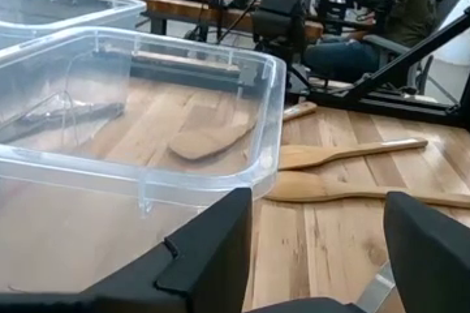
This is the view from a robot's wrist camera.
Question: Quick one: depth of the wooden spatula at pixel (302, 187)?
Answer: 19.9 inches

